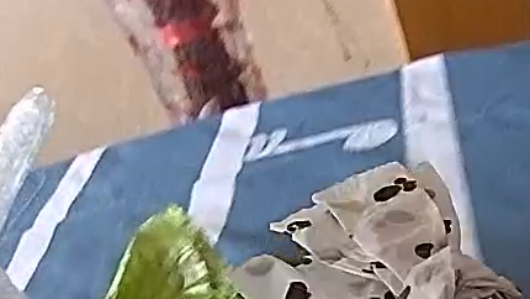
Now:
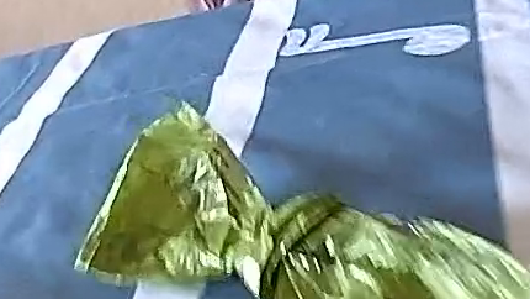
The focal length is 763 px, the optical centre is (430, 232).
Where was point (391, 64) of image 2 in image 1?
[334, 160]
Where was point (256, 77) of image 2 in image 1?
[227, 179]
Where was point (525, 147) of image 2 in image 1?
hidden
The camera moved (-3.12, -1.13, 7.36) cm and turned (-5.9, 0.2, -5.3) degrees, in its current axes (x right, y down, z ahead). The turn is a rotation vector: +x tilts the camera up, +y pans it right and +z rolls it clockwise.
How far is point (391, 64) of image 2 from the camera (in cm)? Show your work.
In image 1: (334, 160)
Lens distortion: small
Corrected for the turn = (334, 160) rotated by (5.9, -0.2, 5.3) degrees = (341, 71)
Parallax in x = 341 − 391 = -50 px
Pixels from centre = 341 − 430 = -89 px
Depth = (focal length × move right − pixels from centre × move ahead) / parallax = (763 × (-3.12) − (-89) × 7.36) / (-50) = (-2380.56 − (-655.04)) / (-50) = -1725.52 / (-50) = 34.5 cm
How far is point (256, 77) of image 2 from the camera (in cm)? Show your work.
In image 1: (227, 179)
Lens distortion: too large to triangulate
Estimated depth ≈ 36.3 cm
